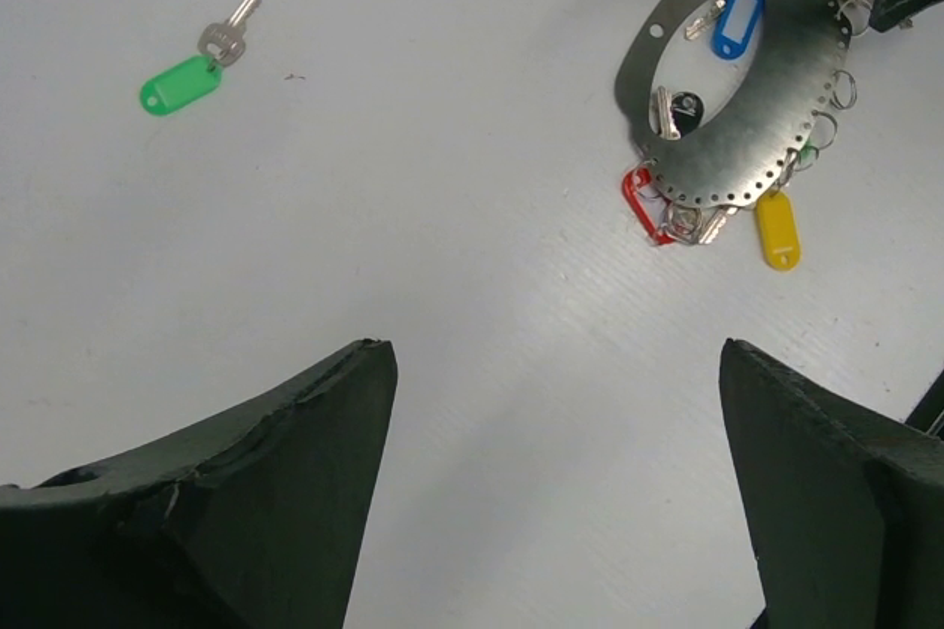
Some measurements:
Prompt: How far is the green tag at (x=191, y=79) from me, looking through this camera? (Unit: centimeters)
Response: 37.5 centimeters

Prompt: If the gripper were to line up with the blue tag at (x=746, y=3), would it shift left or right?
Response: right

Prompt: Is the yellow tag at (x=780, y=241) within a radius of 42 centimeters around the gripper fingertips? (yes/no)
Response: yes

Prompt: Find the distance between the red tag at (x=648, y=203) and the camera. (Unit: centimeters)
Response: 38.5 centimeters

